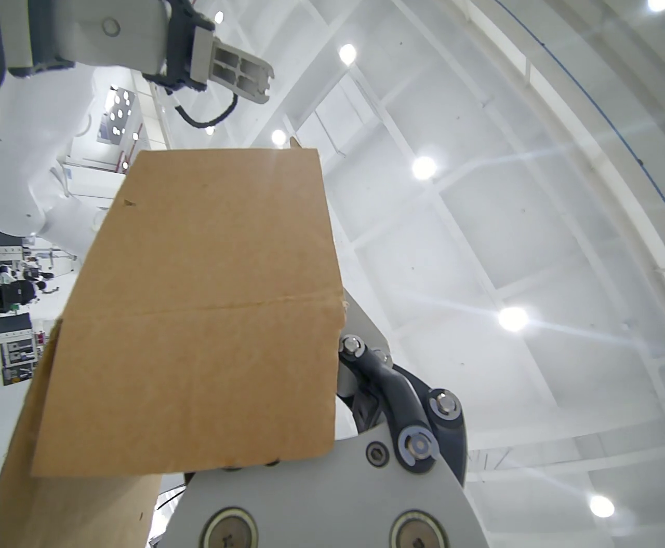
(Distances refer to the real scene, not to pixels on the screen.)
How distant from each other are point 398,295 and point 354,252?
134.8cm

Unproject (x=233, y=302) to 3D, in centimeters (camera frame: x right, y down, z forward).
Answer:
(-2.4, 0.6, 6.6)

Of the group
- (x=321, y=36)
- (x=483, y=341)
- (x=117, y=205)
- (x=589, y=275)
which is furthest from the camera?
(x=321, y=36)

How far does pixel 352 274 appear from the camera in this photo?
18.997 ft

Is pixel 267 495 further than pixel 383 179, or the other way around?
pixel 383 179

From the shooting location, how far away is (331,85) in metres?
5.240

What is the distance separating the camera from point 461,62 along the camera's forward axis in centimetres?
395.1

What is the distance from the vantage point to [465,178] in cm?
425.4

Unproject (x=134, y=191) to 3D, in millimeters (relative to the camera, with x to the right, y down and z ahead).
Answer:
(-68, -32, 86)

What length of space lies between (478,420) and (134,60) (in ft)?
19.072

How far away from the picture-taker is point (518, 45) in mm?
3206

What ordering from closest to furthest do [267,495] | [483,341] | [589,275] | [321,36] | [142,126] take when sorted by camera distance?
[267,495], [589,275], [483,341], [321,36], [142,126]

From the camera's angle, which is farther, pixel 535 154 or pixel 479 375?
pixel 479 375

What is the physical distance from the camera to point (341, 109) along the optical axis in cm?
528.7

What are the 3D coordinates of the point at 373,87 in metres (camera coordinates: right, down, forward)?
(1.011, -3.927, 4.910)

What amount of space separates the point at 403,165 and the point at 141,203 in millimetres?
5578

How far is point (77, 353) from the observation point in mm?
57

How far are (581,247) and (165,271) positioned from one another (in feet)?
17.300

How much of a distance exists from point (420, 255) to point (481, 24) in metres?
3.844

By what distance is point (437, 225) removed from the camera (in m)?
4.671

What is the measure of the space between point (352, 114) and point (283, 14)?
258.2 cm

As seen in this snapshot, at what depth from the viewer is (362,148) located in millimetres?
5259

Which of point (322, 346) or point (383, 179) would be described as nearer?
point (322, 346)
